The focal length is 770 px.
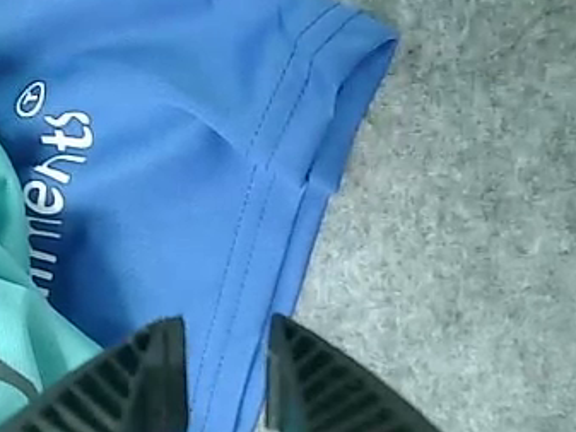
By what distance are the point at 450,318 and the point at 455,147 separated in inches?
2.16

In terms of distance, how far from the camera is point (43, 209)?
23.7cm

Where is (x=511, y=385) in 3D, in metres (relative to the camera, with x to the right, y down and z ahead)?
(0.071, 0.054, 0.255)

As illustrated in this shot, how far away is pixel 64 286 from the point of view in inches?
9.97

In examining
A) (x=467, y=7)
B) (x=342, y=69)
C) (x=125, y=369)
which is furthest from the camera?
(x=467, y=7)

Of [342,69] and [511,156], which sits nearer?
[342,69]

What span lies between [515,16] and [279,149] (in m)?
0.09

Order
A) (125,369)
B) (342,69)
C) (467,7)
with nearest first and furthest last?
(125,369), (342,69), (467,7)

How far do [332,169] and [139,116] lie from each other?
60mm

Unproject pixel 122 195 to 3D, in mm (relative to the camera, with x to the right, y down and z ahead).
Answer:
(-52, -6, 240)

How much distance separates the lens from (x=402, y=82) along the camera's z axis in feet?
0.80

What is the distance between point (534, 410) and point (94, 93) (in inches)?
6.76

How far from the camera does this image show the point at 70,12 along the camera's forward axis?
23.0 centimetres

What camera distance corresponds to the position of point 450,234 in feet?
0.82

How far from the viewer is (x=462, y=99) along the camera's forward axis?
0.24 meters

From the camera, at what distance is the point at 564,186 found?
0.25 meters

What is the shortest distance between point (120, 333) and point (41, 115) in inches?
2.98

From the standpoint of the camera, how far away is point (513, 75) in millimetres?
242

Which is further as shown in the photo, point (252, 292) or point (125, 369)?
point (252, 292)

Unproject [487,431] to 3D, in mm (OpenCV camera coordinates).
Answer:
(65, 70, 258)

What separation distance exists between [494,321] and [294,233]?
70 millimetres

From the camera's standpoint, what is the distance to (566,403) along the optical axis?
0.26m

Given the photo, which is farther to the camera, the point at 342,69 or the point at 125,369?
the point at 342,69
